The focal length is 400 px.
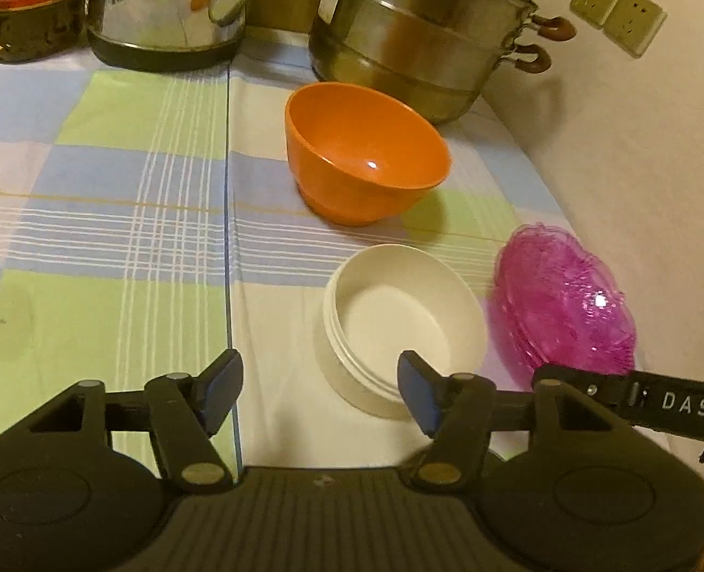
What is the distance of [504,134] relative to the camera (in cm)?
61.1

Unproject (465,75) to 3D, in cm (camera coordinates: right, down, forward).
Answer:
(14.4, -25.6, 43.8)

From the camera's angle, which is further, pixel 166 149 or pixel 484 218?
pixel 484 218

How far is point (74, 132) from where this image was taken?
30.8 cm

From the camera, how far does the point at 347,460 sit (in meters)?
0.244

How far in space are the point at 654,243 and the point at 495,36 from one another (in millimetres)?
323

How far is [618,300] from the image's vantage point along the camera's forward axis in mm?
366

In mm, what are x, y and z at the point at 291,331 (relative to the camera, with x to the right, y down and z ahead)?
(-43, 33, 284)

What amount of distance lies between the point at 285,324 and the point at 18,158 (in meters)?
0.297

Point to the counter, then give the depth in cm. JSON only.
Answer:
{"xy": [116, 220], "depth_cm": 28.1}

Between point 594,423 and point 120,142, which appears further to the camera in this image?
point 120,142

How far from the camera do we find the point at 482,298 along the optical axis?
370mm

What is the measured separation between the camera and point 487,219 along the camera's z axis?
44.7 cm

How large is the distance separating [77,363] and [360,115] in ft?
1.089

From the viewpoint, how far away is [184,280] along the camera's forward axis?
0.277m

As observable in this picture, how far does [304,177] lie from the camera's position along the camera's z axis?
0.315 m

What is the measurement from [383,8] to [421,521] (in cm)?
46.8

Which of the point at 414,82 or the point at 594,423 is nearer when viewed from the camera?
the point at 594,423

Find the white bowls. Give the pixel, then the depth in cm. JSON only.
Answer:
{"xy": [401, 329], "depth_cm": 31.7}
